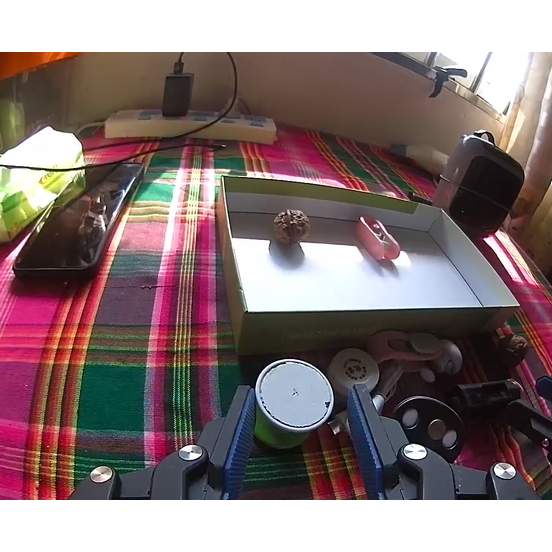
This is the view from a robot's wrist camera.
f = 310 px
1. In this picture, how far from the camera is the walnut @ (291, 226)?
8.9 in
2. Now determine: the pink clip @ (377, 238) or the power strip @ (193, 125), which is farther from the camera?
The power strip
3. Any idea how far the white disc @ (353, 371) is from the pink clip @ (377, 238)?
5.5 in
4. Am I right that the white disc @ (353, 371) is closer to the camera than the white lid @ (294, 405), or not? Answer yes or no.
No
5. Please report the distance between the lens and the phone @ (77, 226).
8.1 in
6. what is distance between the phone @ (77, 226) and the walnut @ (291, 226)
6.7 in
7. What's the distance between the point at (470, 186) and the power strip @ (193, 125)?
14.9 in
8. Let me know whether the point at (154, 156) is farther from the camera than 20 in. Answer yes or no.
No
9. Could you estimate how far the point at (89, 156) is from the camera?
12.4 in
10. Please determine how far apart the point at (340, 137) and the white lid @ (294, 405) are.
22.3 in
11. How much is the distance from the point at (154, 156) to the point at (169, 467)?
13.8 in
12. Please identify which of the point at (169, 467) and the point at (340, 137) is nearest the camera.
The point at (169, 467)
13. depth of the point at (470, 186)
12.6 in
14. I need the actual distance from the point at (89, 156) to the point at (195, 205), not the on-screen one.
7.8 in
